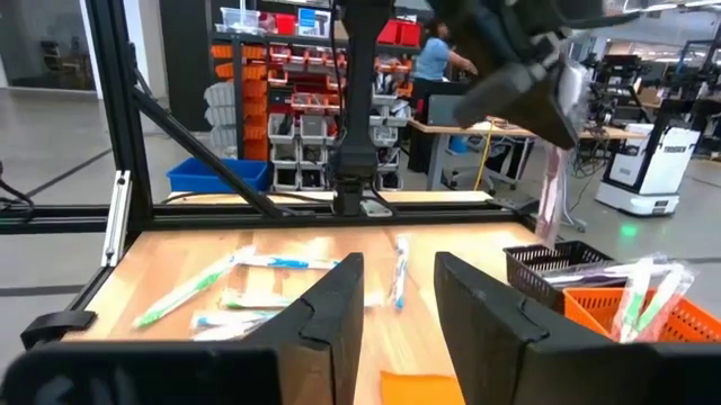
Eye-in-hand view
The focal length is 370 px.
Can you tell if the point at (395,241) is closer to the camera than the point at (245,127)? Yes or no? Yes.
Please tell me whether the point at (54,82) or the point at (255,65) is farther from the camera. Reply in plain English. The point at (54,82) lies farther out.
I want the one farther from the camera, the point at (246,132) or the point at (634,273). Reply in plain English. That's the point at (246,132).
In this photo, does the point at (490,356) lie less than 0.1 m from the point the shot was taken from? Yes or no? Yes.
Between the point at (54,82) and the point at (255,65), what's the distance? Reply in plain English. I'd say 4.15 m.
